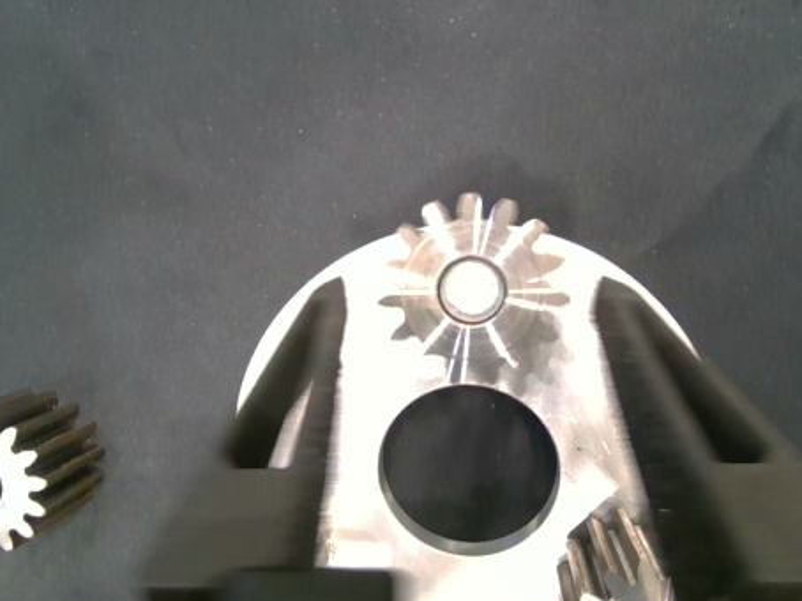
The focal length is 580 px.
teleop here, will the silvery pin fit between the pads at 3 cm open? yes
